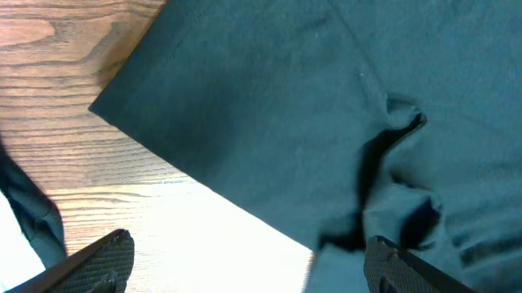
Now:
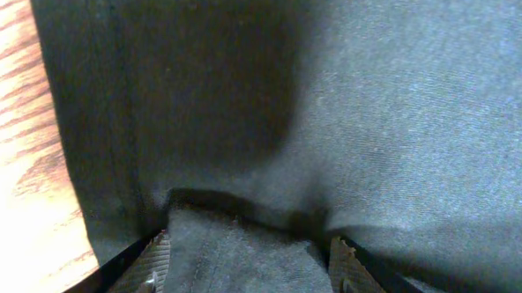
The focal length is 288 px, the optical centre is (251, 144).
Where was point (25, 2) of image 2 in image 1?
out of view
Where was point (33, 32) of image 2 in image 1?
out of view
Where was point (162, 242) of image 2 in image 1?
on the gripper
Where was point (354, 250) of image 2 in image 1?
on the gripper
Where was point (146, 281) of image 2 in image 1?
on the gripper
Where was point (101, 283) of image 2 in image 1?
on the gripper
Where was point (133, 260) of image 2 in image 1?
on the gripper
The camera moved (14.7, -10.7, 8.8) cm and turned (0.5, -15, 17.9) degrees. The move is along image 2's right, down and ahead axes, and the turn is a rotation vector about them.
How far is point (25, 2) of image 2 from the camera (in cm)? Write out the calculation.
In image 1: out of view, so can't triangulate
Depth by eye ≈ 7.5 cm
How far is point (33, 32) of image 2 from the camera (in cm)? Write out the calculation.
In image 1: out of view, so can't triangulate
Depth by eye ≈ 7.8 cm
